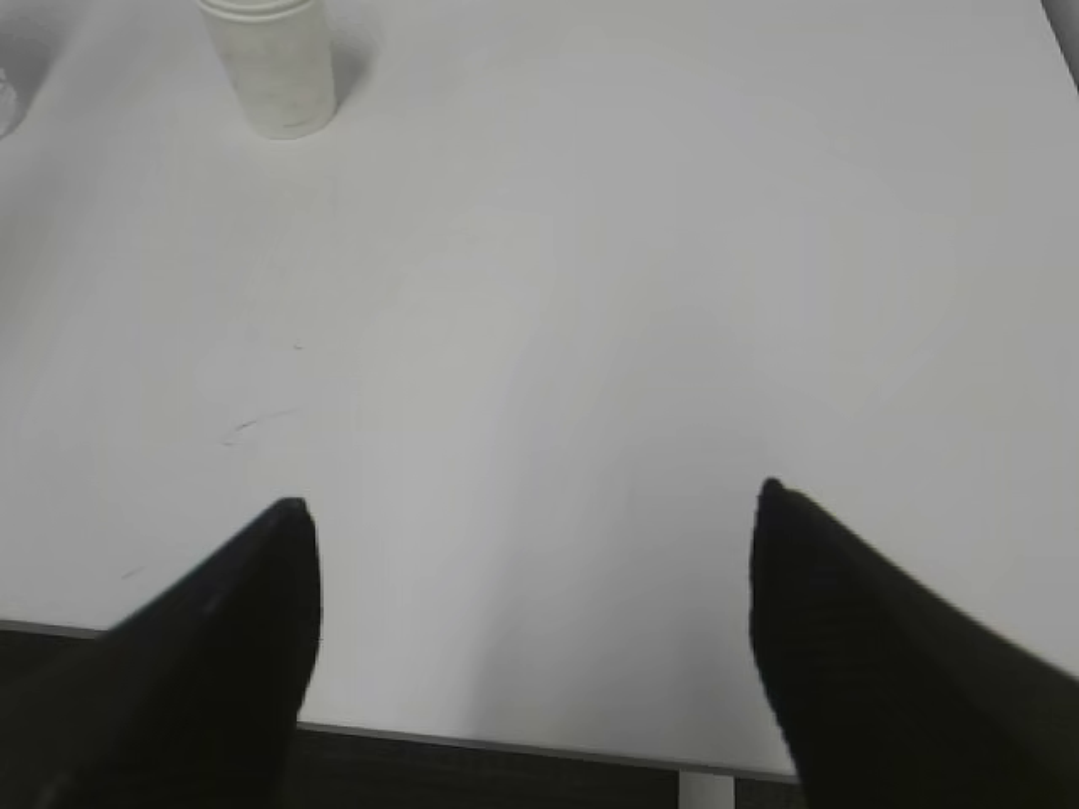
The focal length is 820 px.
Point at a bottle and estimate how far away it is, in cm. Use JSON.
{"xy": [272, 42], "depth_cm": 43.3}
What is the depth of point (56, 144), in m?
0.483
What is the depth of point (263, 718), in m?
0.098
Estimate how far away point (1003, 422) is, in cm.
39.4
